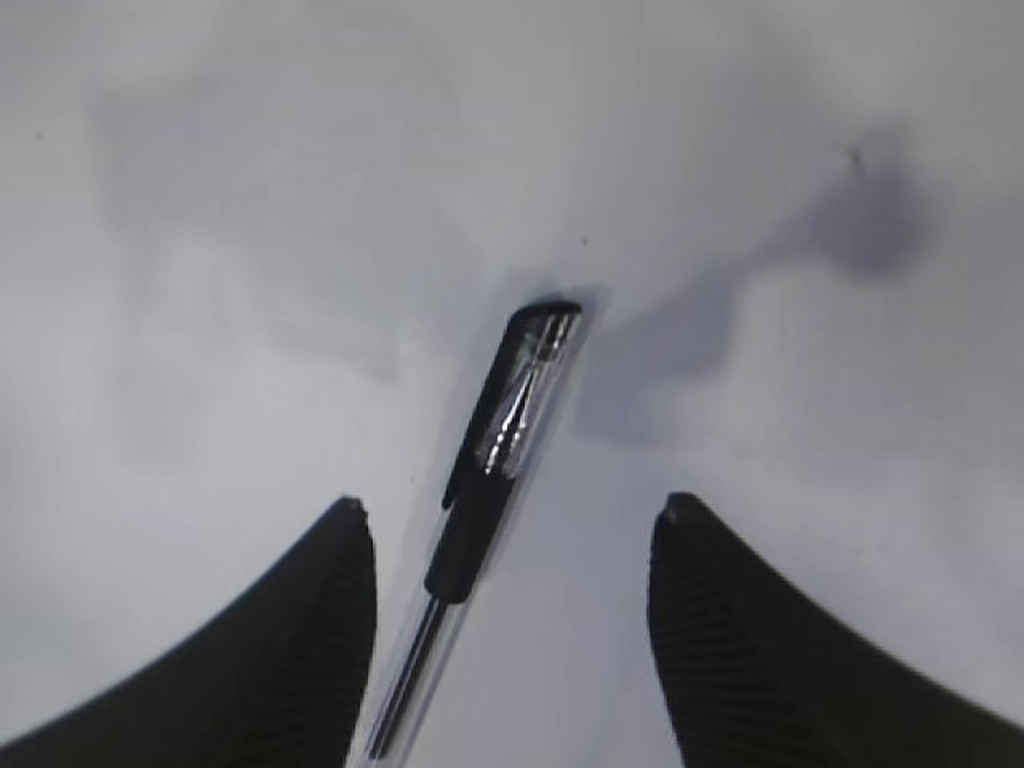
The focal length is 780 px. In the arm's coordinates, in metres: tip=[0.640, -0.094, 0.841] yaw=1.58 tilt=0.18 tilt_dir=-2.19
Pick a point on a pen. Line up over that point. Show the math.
Pen: pixel (532, 359)
Where the gripper would land: (532, 418)
Error right in the image ≈ -0.001 m
Error up in the image ≈ 0.013 m
Image right, in the arm's axes = (cos(yaw), sin(yaw)) = (cos(1.58), sin(1.58)) = (-0.009, 1.000)
Image up, in the arm's axes = (-sin(yaw), cos(yaw)) = (-1.000, -0.009)
Move = error right · image right + error up · image up = -0.001 · (-0.009, 1.000) + 0.013 · (-1.000, -0.009) = (-0.013, -0.001) m
New position = tip + move = (0.640, -0.094) + (-0.013, -0.001) = (0.627, -0.095) m
Length of the move = √((-0.013)² + (-0.001)²) = 0.013 m
Already lined up (within 0.02 m)? 0.013 < 0.02, so yes
